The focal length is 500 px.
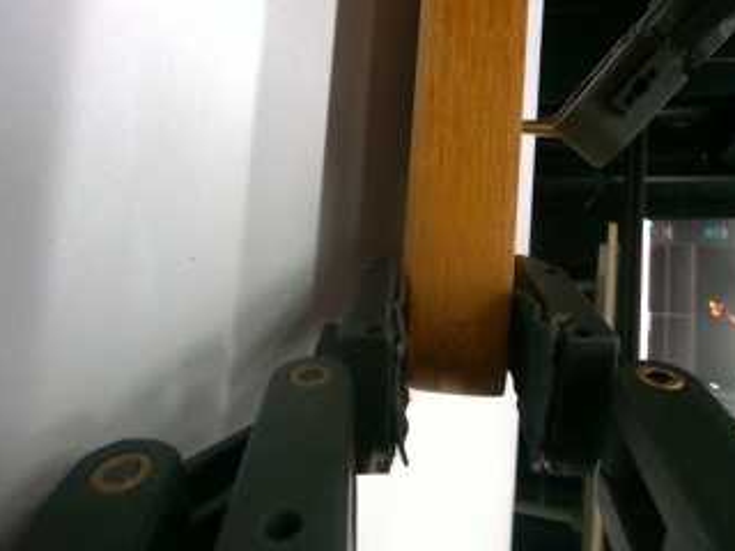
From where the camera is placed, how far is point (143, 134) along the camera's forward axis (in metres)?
0.07

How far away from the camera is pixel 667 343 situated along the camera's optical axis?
1.93m

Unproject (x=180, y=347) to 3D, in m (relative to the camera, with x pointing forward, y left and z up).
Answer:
(0.077, 0.028, -0.011)

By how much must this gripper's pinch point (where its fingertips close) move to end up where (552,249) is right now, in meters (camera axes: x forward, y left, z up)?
(1.628, -0.645, 0.101)

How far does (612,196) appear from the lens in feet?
5.30

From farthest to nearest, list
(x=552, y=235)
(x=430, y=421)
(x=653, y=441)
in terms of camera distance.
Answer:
1. (x=552, y=235)
2. (x=430, y=421)
3. (x=653, y=441)

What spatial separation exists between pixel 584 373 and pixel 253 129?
6.7 centimetres

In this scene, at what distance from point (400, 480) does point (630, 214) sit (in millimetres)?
1250

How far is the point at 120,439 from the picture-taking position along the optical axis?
2.62 inches

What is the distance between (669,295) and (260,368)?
2.23 metres

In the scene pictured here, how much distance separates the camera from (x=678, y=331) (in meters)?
1.92

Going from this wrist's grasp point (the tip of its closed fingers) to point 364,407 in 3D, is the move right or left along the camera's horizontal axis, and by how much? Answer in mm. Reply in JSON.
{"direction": "left", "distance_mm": 18}

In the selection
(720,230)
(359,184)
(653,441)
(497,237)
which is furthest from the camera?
(720,230)

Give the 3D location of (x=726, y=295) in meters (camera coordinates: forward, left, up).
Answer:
(1.864, -1.425, -0.077)

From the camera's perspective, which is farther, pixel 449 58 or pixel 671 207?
pixel 671 207

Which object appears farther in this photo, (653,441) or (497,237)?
(497,237)

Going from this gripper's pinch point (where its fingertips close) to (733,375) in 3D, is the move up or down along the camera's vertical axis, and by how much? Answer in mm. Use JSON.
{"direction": "down", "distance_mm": 384}

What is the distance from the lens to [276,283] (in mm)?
98

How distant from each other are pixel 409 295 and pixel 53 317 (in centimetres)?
5.0

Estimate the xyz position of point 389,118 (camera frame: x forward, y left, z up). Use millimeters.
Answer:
(143, -7, 45)

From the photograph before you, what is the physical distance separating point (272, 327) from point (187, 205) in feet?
0.10

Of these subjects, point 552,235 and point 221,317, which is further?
point 552,235

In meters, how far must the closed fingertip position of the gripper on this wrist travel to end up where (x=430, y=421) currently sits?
0.10

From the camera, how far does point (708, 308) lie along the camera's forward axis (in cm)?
188.3

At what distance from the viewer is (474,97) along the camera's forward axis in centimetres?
8.9

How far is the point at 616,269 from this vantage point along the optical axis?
4.117ft
